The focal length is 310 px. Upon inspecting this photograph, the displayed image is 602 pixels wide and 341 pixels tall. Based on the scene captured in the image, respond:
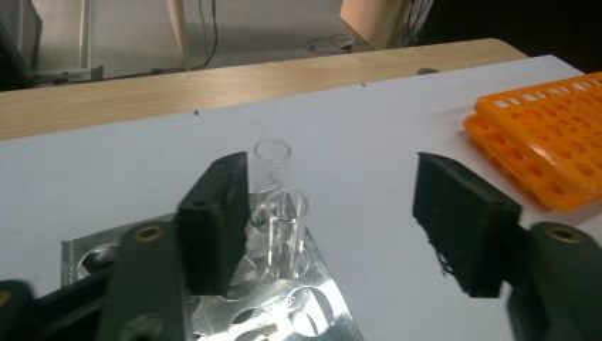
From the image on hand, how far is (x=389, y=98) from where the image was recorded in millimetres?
366

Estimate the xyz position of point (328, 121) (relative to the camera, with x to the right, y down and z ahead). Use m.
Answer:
(0.029, -0.051, 0.322)

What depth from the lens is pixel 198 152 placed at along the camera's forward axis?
26.7cm

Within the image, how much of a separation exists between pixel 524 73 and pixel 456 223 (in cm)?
51.1

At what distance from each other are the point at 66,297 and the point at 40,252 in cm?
17.5

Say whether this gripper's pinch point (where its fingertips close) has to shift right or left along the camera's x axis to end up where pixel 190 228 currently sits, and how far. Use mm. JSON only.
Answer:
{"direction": "left", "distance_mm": 35}

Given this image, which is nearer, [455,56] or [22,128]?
[22,128]

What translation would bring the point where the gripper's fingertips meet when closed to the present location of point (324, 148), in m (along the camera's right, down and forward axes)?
(0.013, -0.023, 0.182)

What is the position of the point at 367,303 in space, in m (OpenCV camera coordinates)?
(0.043, 0.087, 0.201)

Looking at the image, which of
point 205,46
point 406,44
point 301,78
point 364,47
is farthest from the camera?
point 364,47

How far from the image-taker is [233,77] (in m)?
0.383

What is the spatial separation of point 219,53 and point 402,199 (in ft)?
5.293

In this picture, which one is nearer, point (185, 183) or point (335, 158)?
point (185, 183)

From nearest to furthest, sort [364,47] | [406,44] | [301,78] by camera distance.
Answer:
[301,78], [406,44], [364,47]

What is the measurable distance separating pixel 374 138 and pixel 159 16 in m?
2.030

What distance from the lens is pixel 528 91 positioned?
0.325 metres

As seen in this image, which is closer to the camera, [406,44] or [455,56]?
[455,56]

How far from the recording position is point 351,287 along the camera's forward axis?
0.207 m

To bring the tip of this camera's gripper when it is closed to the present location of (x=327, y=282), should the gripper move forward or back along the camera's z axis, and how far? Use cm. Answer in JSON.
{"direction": "forward", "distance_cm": 2.1}

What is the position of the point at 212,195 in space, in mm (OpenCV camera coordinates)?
(-22, 6, 77)

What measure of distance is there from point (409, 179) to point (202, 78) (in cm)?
26.5

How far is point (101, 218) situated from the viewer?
0.213m

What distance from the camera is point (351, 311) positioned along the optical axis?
19.6 cm

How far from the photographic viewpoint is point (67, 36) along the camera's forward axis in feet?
5.182

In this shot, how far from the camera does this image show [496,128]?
0.292 m

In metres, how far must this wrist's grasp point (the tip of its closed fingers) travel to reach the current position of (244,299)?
0.060

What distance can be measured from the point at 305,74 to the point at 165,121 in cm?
19.9
